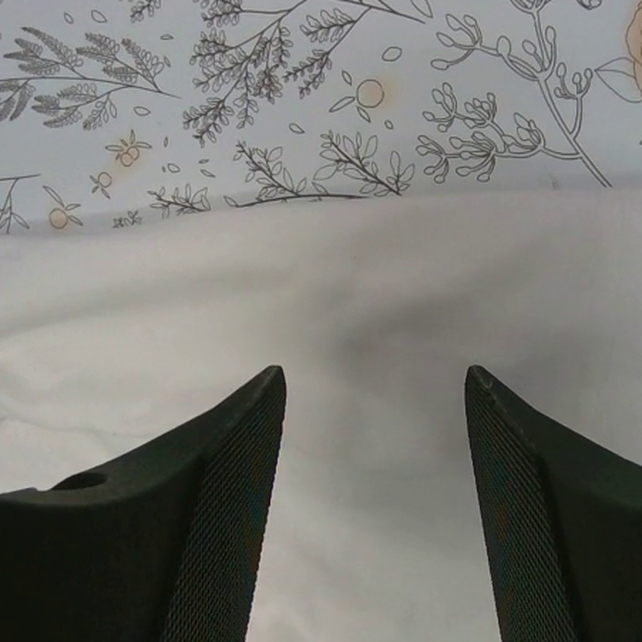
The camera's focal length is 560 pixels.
How far must I push the gripper forward so the fingertips line up with the white cloth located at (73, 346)? Roughly is fine. Reply in plain English.
Along the gripper's pointing direction, the white cloth lies ahead of the fingertips by 50 mm.
For the next grasp on the white cloth, shift left or shift right? Reply in plain English.
To reach the white cloth, the hand has to go left.
